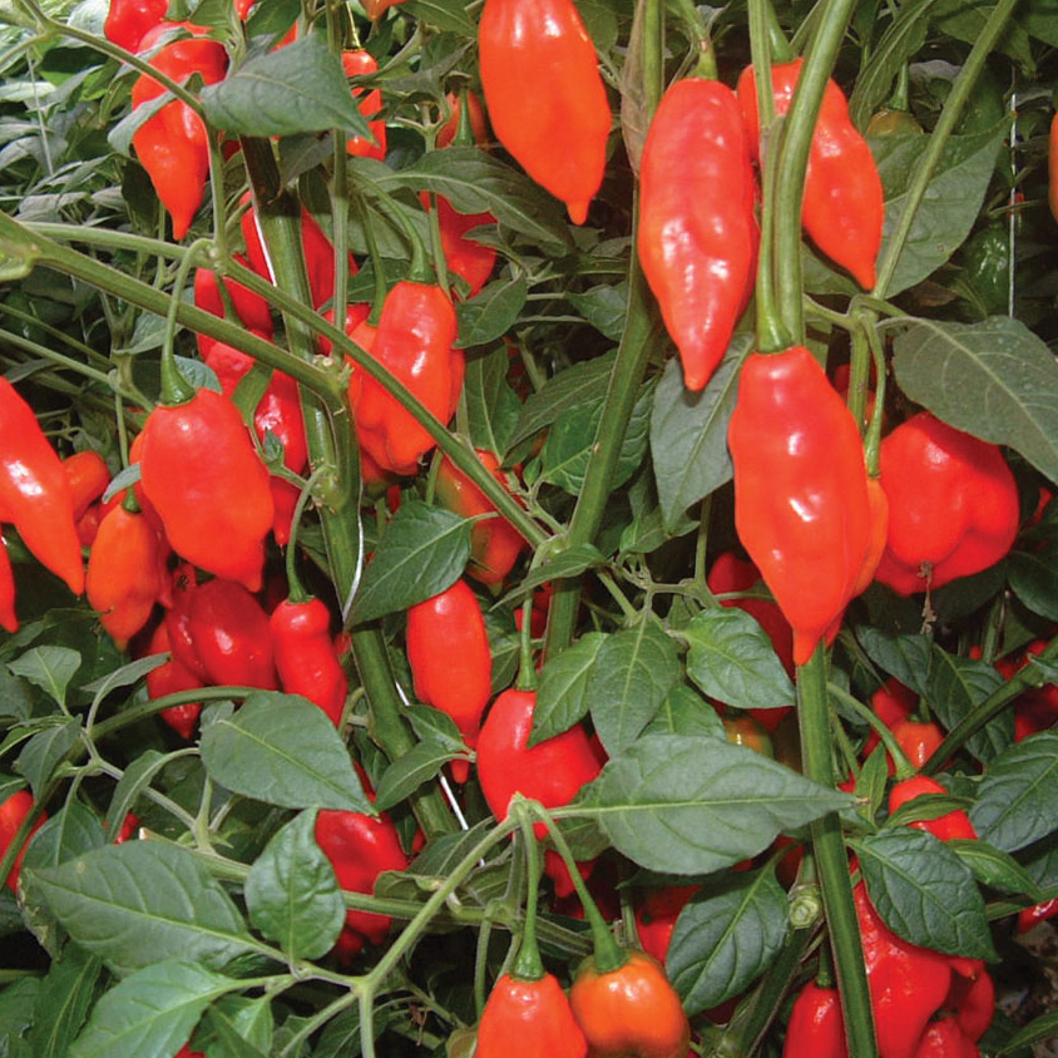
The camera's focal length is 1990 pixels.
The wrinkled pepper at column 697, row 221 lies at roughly 471 millimetres from the camera.
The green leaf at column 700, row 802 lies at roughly 503 millimetres from the camera.
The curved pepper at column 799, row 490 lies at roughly 468 millimetres from the camera.
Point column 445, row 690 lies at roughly 632 millimetres from the camera.
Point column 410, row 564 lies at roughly 611 millimetres from the camera.
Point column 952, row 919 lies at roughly 557 millimetres from the camera.
